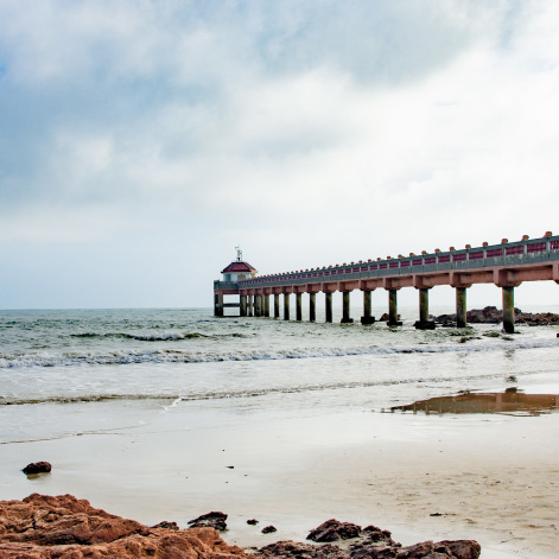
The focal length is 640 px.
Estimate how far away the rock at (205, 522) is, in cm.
522.3
